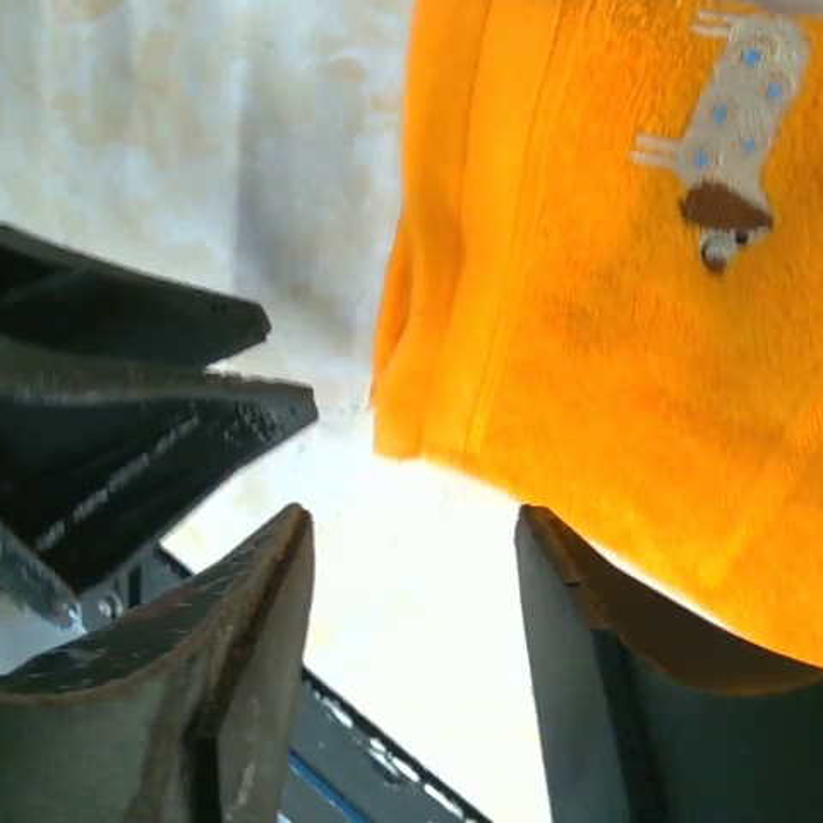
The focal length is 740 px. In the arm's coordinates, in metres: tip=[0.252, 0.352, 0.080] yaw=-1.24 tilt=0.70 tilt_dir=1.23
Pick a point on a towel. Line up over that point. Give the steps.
Towel: at (774, 309)
Where the gripper would land: (549, 411)
Error right in the image ≈ 0.049 m
Error up in the image ≈ 0.037 m
Image right, in the arm's axes = (cos(yaw), sin(yaw)) = (cos(-1.24), sin(-1.24)) = (0.325, -0.946)
Image up, in the arm's axes = (-sin(yaw), cos(yaw)) = (0.946, 0.325)
Move = error right * image right + error up * image up = 0.049 * (0.325, -0.946) + 0.037 * (0.946, 0.325) = (0.051, -0.034) m
New position = tip + move = (0.252, 0.352) + (0.051, -0.034) = (0.303, 0.318) m
Length of the move = sqrt(0.051^2 + (-0.034)^2) = 0.061 m
Lined up to begin with (within 0.02 m)? 0.061 >= 0.02, so no
